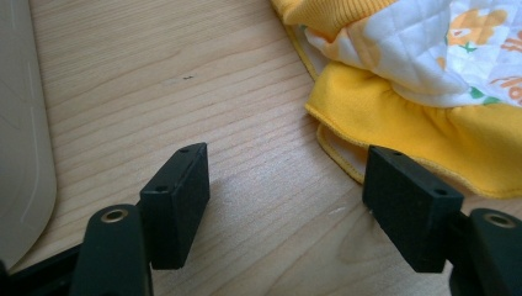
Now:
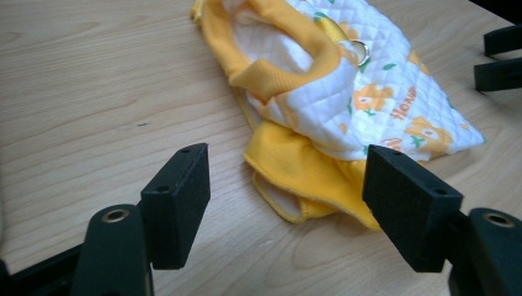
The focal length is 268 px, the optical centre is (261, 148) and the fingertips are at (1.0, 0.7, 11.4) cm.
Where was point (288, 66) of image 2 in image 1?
out of view
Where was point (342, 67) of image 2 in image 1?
out of view
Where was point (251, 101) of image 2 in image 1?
[312, 41]
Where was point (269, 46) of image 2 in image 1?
out of view
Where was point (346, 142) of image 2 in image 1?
[447, 81]
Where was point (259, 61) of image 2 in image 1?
out of view
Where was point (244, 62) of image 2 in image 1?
out of view
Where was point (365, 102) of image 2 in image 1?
[460, 36]
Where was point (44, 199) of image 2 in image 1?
[94, 159]
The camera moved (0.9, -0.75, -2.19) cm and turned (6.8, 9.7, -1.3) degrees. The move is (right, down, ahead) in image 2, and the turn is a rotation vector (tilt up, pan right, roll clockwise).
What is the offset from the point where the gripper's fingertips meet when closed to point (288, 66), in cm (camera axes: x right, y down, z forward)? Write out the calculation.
In image 1: out of view, so can't triangulate
Estimated depth: about 16.7 cm
Right of the camera = (x - centre x) * depth / focal length = (288 - 261) * 16.7 / 268 = 1.7 cm
Down from the camera = (y - centre y) * depth / focal length = (66 - 148) * 16.7 / 268 = -5.1 cm
From the fingertips = (right, down, depth) - fingertips = (1.7, -5.1, 16.7) - (1.0, 0.7, 11.4) = (0.7, -5.8, 5.3) cm
Between the fingers? no
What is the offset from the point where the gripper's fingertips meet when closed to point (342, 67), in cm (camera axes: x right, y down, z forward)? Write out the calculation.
In image 1: out of view, so can't triangulate
Estimated depth: about 14.3 cm
Right of the camera = (x - centre x) * depth / focal length = (342 - 261) * 14.3 / 268 = 4.3 cm
Down from the camera = (y - centre y) * depth / focal length = (67 - 148) * 14.3 / 268 = -4.3 cm
From the fingertips = (right, down, depth) - fingertips = (4.3, -4.3, 14.3) - (1.0, 0.7, 11.4) = (3.3, -5.0, 2.9) cm
Between the fingers? no
